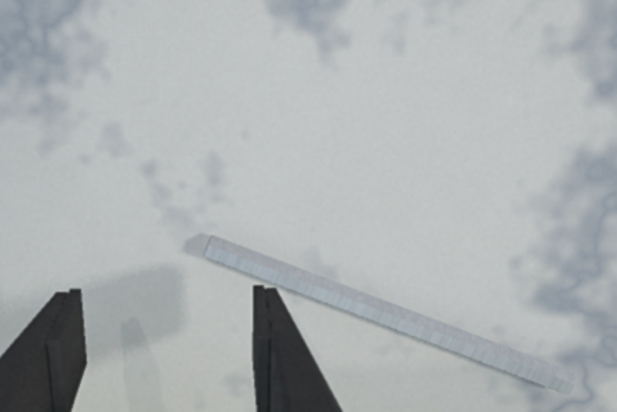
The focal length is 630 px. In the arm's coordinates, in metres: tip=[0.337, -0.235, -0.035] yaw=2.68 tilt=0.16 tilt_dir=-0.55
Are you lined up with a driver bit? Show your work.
Driver bit: at (389, 314)
Spot straight below the gripper: (190, 273)
Offset right in the picture ≈ 0.042 m
Offset up in the picture ≈ -0.005 m
Picture right, in the arm's axes = (cos(yaw), sin(yaw)) = (cos(2.68), sin(2.68)) = (-0.895, 0.445)
Picture up, in the arm's axes = (-sin(yaw), cos(yaw)) = (-0.445, -0.895)
Move = offset right × picture right + offset up × picture up = 0.042 × (-0.895, 0.445) + (-0.005) × (-0.445, -0.895) = (-0.035, 0.023) m
Target = tip + move = (0.337, -0.235) + (-0.035, 0.023) = (0.302, -0.212) m
Length of the move = √((-0.035)² + 0.023²) = 0.042 m
Lined up (within 0.02 m)? 0.042 ≥ 0.02, so no
